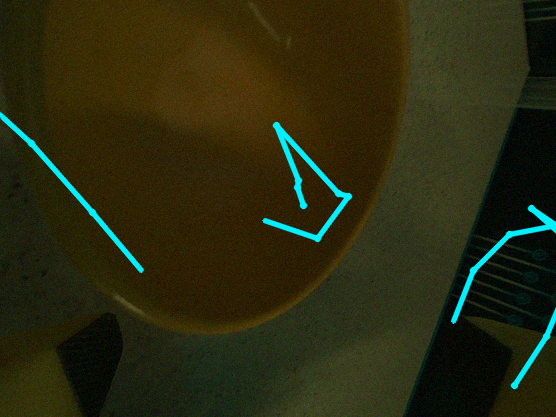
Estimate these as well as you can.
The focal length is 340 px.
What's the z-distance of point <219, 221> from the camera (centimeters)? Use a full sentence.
In this image, the depth of point <219, 221> is roughly 11.8 centimetres.
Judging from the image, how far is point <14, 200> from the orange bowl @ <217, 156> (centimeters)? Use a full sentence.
Point <14, 200> and the orange bowl @ <217, 156> are 6.4 centimetres apart.
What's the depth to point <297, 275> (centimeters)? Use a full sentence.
Seen from the camera, point <297, 275> lies at a depth of 10.7 centimetres.
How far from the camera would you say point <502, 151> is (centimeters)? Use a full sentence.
The z-distance from the camera to point <502, 151> is 59.0 centimetres.
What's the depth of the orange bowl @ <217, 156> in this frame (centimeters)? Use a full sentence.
Seen from the camera, the orange bowl @ <217, 156> lies at a depth of 12.8 centimetres.
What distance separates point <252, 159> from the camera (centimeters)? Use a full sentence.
In camera coordinates, point <252, 159> has a depth of 13.5 centimetres.
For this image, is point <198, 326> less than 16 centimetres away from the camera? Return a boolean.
true
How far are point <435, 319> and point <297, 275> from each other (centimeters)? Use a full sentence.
As the crow flies, point <435, 319> to point <297, 275> is 50.4 centimetres.
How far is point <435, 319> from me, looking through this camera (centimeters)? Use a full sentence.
Point <435, 319> has a depth from the camera of 52.3 centimetres.
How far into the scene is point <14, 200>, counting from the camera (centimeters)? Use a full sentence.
The camera's distance to point <14, 200> comes out to 9.3 centimetres.
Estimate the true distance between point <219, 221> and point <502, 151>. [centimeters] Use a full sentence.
The distance of point <219, 221> from point <502, 151> is about 63.7 centimetres.
